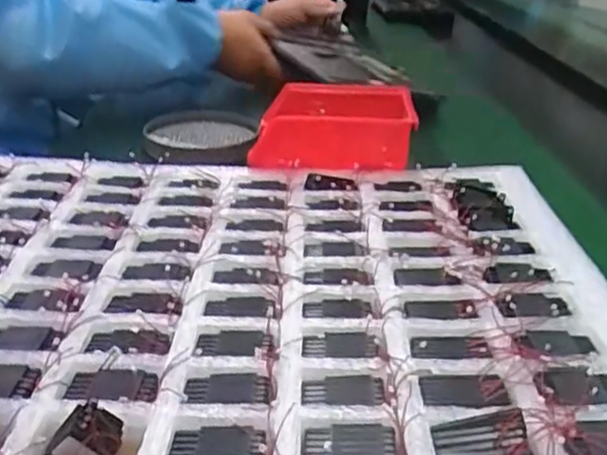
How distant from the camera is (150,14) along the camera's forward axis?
85.0 centimetres

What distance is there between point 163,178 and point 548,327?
0.327 meters

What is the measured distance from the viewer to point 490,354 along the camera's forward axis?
1.061ft

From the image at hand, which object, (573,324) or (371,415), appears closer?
(371,415)

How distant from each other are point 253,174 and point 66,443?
1.061ft

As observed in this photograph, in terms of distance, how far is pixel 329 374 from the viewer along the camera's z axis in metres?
0.314

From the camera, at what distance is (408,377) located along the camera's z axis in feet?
0.997

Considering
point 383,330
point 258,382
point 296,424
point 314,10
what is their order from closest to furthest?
point 296,424 → point 258,382 → point 383,330 → point 314,10

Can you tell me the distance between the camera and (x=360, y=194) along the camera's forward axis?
525 mm

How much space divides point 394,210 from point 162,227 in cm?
17.1

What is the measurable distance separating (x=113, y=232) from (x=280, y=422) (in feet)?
0.731

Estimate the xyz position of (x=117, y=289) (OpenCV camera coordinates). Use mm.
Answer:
(-106, 36, 378)

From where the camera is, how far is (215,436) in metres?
0.277

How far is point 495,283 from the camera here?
1.270 feet

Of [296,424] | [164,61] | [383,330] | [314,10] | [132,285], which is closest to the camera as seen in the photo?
[296,424]

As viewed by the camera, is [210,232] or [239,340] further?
[210,232]

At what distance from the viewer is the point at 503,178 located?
0.551m

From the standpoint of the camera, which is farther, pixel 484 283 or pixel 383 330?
pixel 484 283

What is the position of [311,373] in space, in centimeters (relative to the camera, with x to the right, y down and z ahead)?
(0.4, 7.1, 31.6)

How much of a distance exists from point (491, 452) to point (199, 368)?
13.8 cm

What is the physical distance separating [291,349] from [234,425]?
0.055m

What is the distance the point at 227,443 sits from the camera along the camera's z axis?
0.272m

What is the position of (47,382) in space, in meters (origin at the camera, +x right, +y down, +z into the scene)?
(-0.116, 0.070, 0.299)
